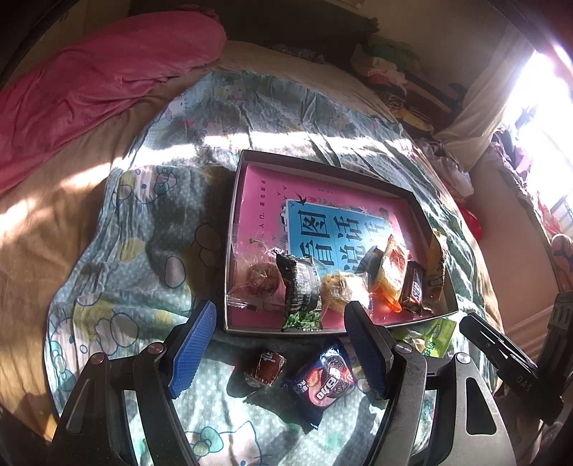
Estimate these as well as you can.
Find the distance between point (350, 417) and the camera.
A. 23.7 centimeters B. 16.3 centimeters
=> B.
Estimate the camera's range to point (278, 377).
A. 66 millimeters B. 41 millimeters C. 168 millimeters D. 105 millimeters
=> C.
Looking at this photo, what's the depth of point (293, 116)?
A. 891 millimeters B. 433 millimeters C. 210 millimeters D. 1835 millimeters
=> B.
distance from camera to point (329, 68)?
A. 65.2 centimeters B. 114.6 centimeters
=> B.
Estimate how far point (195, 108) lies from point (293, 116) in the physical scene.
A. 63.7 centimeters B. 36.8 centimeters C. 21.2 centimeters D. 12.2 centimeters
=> C.
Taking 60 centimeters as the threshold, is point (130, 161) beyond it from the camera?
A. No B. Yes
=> A.
